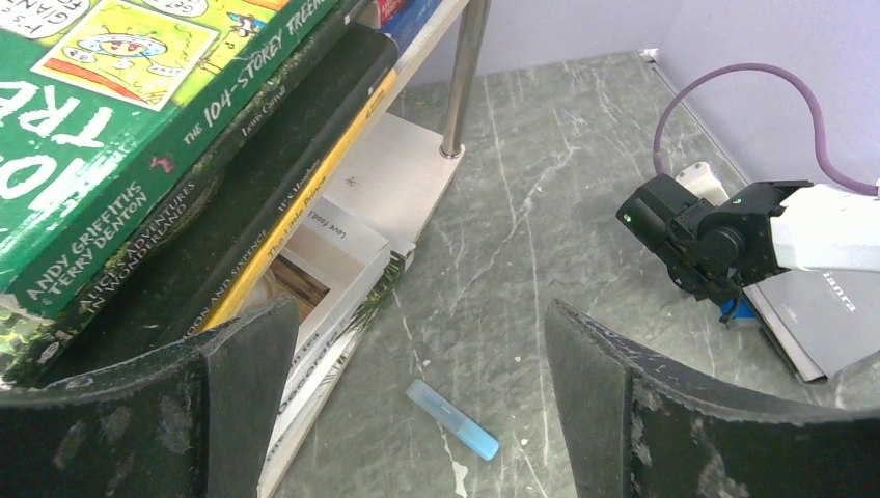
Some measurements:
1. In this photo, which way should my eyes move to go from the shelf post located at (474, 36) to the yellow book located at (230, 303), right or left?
Left
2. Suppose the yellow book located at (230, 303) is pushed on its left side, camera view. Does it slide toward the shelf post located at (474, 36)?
Yes
